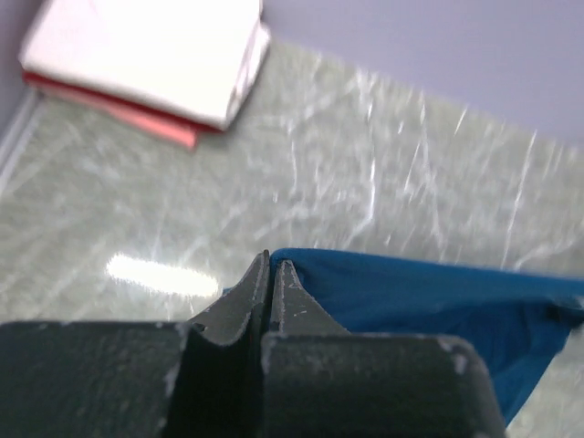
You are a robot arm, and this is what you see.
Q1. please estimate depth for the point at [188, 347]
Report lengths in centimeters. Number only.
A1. 3.8

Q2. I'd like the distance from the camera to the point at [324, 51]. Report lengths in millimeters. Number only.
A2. 595

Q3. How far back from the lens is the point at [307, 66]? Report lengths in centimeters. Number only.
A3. 58.5

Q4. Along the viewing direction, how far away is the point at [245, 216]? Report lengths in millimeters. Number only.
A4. 487

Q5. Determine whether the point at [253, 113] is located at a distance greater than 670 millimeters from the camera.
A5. No.

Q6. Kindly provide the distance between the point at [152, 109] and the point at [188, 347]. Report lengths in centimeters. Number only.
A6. 48.4

